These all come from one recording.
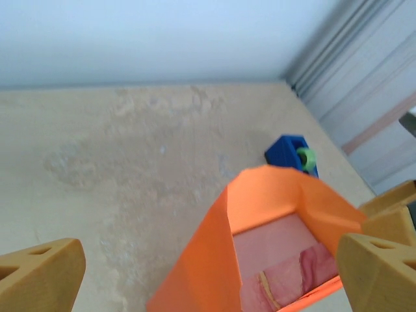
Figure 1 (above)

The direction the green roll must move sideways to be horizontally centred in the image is left.
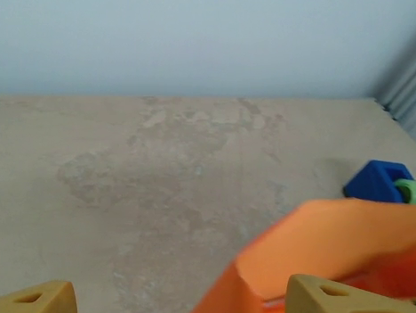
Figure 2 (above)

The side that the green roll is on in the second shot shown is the right.
